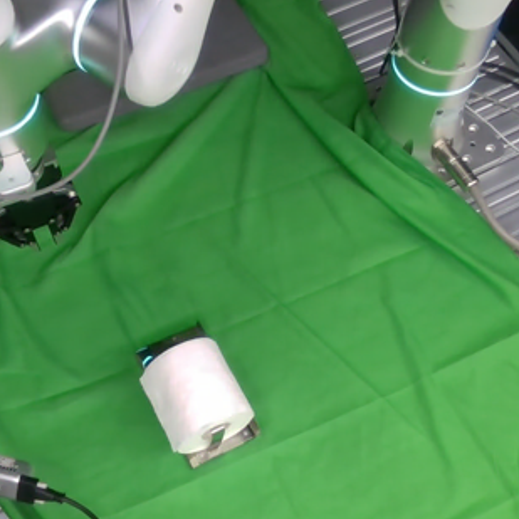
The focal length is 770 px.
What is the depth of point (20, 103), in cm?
72.9
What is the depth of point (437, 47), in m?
1.010
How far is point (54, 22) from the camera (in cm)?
68.1
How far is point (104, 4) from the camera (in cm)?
68.8
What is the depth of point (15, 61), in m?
0.679
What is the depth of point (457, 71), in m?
1.046
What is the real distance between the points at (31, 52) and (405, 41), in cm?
55.6
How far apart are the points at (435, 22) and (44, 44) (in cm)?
52.5
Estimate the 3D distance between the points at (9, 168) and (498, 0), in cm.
61.2
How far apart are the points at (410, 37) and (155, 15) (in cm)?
47.4
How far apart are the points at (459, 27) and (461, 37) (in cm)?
1.9
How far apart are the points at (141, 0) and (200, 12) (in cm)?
5.5
